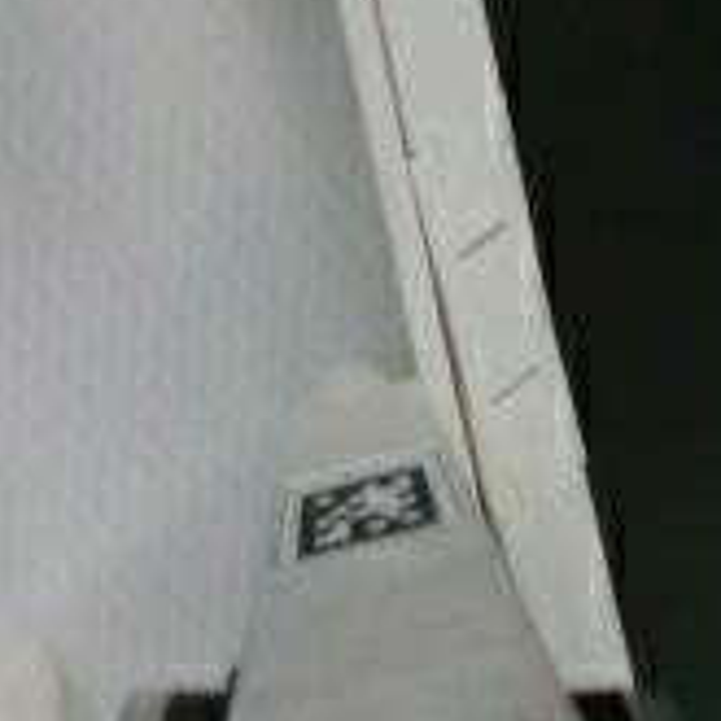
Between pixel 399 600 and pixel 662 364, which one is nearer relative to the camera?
pixel 399 600

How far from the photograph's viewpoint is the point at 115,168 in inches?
6.72

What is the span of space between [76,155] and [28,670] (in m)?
0.073

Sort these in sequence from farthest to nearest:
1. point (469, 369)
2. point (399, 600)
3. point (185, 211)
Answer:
point (185, 211), point (469, 369), point (399, 600)

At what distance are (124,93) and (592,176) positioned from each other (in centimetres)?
11.7

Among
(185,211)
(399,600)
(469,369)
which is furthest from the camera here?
(185,211)

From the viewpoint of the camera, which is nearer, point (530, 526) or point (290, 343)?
point (530, 526)

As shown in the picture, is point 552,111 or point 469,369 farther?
point 552,111

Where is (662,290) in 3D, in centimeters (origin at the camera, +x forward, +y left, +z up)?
(18.0, -7.8, 1.0)

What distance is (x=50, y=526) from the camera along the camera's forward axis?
0.178 meters

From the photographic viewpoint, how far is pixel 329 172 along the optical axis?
0.172 meters

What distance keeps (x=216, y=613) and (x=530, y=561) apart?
0.082 m

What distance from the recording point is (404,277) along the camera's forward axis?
0.151 m

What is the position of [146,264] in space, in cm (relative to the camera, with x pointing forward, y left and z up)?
(17.3, 5.4, 1.4)

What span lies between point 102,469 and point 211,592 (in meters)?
0.033

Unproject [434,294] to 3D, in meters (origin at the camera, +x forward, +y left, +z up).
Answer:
(0.151, -0.016, 0.008)

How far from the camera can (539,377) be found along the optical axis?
0.499 feet

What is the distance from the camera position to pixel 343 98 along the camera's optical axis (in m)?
0.171

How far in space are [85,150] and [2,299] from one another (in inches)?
1.18

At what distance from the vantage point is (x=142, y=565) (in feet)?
0.590

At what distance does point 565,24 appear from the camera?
0.174 m

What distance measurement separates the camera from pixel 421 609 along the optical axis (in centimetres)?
7.5

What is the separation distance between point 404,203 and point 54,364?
0.093 m
